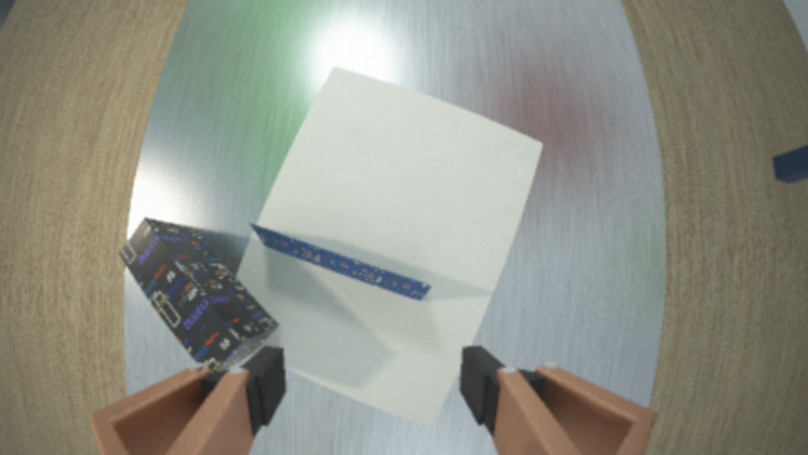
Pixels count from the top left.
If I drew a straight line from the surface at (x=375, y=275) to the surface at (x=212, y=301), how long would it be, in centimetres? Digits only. 14
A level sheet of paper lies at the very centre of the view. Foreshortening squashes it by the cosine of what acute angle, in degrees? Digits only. 6
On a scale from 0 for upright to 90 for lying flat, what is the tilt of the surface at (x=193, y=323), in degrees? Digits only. 90
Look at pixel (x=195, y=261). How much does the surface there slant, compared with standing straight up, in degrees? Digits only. 0
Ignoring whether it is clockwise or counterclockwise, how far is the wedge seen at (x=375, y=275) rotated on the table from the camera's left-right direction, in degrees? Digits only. 18
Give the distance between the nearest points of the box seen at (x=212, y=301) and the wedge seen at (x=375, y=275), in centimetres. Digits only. 4
